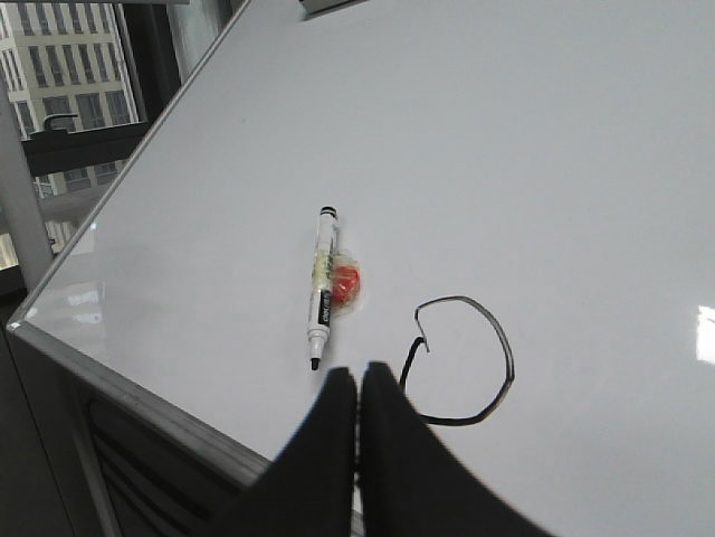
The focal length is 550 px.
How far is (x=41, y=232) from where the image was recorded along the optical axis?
659 mm

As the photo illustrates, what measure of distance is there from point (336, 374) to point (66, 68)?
149.0cm

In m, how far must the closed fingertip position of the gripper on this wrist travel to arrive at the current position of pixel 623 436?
0.199

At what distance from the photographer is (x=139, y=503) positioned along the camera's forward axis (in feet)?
2.194

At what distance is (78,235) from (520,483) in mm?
594

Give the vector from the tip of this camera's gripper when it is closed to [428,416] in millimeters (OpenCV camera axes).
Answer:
(38, 61, 202)

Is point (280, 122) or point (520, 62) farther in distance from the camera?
point (280, 122)

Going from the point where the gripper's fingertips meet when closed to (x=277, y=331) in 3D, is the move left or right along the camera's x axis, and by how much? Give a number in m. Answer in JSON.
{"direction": "left", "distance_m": 0.065}

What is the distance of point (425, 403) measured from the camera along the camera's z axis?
324 millimetres

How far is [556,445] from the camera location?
27.6cm

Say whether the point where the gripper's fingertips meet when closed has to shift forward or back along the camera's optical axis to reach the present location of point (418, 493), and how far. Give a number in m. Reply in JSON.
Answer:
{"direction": "back", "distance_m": 0.048}

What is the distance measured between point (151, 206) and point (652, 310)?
0.516m

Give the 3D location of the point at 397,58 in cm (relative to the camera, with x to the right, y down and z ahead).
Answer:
(3.3, -18.4, 51.2)

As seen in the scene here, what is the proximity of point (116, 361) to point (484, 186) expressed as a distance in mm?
361

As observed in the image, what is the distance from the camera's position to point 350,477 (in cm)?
7.6

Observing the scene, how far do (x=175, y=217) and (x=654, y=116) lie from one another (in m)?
0.446

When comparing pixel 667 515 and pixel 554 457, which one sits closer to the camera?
pixel 667 515

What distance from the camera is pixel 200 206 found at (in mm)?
564

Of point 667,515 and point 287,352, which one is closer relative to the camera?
point 667,515

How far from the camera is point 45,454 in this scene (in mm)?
928

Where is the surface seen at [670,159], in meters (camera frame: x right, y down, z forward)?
(0.181, -0.057, 0.324)

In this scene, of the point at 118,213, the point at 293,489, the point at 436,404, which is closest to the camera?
the point at 293,489

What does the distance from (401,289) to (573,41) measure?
22.5cm

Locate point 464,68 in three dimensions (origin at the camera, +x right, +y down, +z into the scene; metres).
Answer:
(0.085, -0.156, 0.456)

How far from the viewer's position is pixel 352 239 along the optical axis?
1.400ft

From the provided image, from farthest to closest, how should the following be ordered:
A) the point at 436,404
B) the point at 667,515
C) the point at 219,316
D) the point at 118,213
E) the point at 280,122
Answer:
the point at 118,213
the point at 280,122
the point at 219,316
the point at 436,404
the point at 667,515

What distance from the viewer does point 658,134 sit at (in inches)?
13.25
